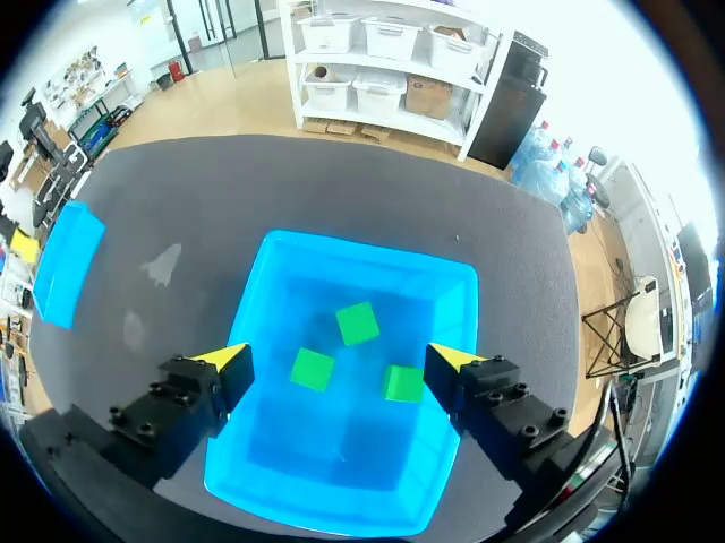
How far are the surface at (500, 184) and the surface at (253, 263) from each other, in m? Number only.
0.361

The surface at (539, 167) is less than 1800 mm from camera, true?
yes

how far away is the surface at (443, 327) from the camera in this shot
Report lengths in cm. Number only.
19.3

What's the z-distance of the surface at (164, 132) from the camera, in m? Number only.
1.526

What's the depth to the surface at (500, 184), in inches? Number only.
11.8

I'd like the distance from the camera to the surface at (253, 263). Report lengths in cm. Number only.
24.8

